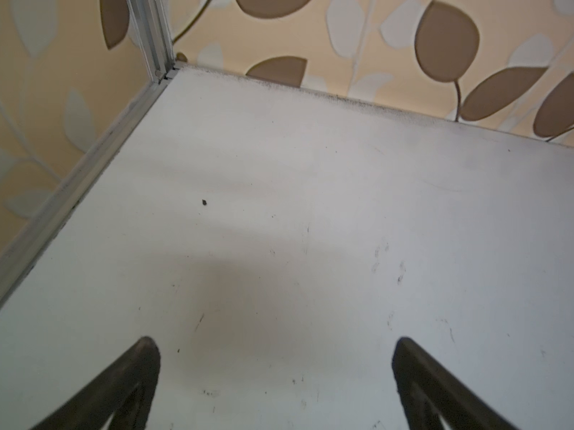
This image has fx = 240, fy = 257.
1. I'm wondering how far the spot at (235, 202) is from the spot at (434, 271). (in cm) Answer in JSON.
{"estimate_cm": 21.1}
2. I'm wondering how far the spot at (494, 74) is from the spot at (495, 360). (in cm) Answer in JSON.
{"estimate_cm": 37.7}
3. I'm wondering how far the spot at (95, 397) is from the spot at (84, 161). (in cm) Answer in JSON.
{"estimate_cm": 33.4}
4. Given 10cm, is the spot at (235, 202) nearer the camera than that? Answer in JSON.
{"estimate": false}
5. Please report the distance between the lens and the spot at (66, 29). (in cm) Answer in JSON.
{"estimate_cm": 24.9}
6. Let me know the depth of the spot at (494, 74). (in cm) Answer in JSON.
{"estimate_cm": 37.2}
